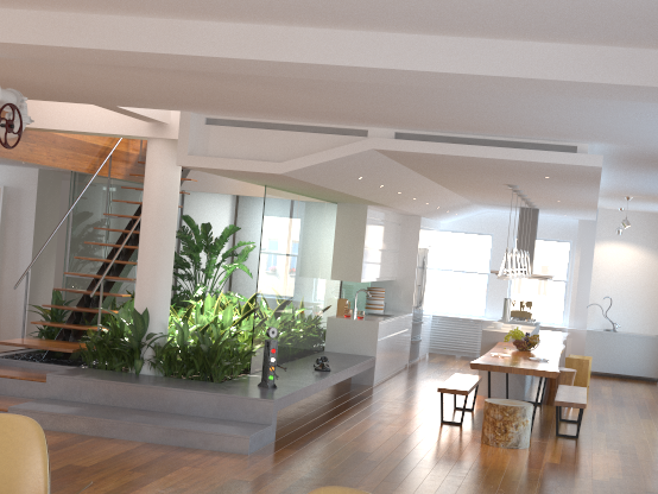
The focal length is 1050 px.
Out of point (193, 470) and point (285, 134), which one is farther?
point (285, 134)

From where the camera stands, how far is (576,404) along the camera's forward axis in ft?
33.7

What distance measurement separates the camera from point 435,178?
436 inches

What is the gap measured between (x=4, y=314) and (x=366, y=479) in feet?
24.8

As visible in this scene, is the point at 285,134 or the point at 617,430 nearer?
the point at 285,134

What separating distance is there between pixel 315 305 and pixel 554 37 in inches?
325

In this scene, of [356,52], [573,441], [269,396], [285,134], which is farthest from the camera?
[573,441]

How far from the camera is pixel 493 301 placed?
17957mm

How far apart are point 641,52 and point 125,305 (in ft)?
22.1

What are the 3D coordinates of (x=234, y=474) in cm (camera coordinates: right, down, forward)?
(-69, 167, 777)

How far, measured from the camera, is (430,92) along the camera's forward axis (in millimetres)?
6291

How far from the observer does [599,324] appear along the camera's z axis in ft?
55.7

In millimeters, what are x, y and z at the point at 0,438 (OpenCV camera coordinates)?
(-1646, 970, 5460)

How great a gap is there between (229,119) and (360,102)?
1.99m

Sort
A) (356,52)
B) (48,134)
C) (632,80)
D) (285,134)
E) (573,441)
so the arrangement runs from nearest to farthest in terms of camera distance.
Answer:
(632,80)
(356,52)
(285,134)
(573,441)
(48,134)

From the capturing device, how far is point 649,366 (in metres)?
16.4

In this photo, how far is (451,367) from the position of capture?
52.9 ft

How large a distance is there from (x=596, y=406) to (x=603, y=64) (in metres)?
8.80

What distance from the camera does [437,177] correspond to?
10856 millimetres

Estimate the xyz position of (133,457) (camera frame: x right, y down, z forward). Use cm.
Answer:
(-147, 160, 809)

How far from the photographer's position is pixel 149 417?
9.00 meters

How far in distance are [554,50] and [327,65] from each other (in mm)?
1115
